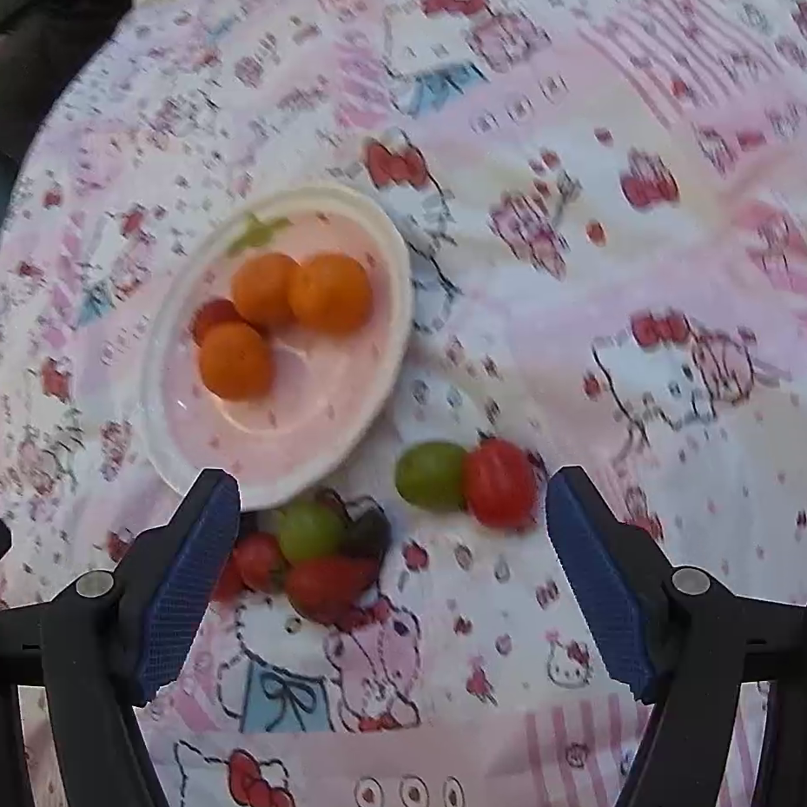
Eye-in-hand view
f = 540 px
Question: Edge to edge, how wide is the green grape seen at <432, 475>?
Answer: The estimated width of the green grape seen at <432, 475> is 2.9 centimeters.

Question: Roughly how far is the green grape seen at <432, 475> from the red tomato seen at <499, 482> in the actual scene?
Answer: The distance separating the green grape seen at <432, 475> and the red tomato seen at <499, 482> is roughly 2.9 centimeters.

Question: If I'm looking through this camera, how far away is the white-rimmed pink plate seen at <275, 447>?
Answer: The distance between the lens and the white-rimmed pink plate seen at <275, 447> is 28.4 centimeters.

